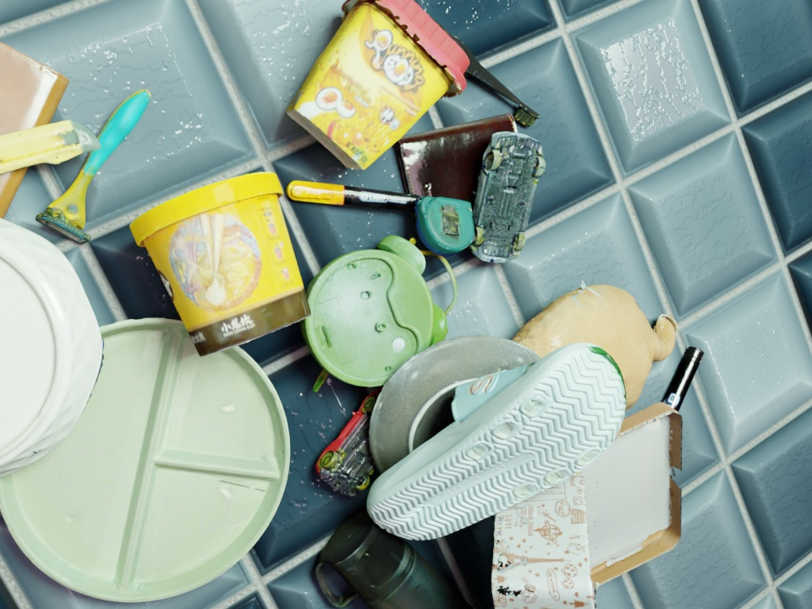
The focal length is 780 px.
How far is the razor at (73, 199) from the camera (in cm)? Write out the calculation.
Edges: (150, 93), (51, 228)
Physical size parallel to the image plane ≈ 13.3 cm
Size in pixels = sqrt((150 - 51)^2 + (228 - 93)^2) = 167 px
Distance from the camera = focal length * physical size / size in pixels = 780 * 13.3 / 167 = 62.1 cm
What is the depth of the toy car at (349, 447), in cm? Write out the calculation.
Edges: (380, 389), (315, 472)
Physical size parallel to the image plane ≈ 9.4 cm
Size in pixels = sqrt((380 - 315)^2 + (472 - 389)^2) = 105 px
Distance from the camera = focal length * physical size / size in pixels = 780 * 9.4 / 105 = 69.8 cm
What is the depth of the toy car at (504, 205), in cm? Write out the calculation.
Edges: (522, 133), (486, 262)
Physical size parallel to the image plane ≈ 12.3 cm
Size in pixels = sqrt((522 - 486)^2 + (262 - 133)^2) = 134 px
Distance from the camera = focal length * physical size / size in pixels = 780 * 12.3 / 134 = 71.6 cm
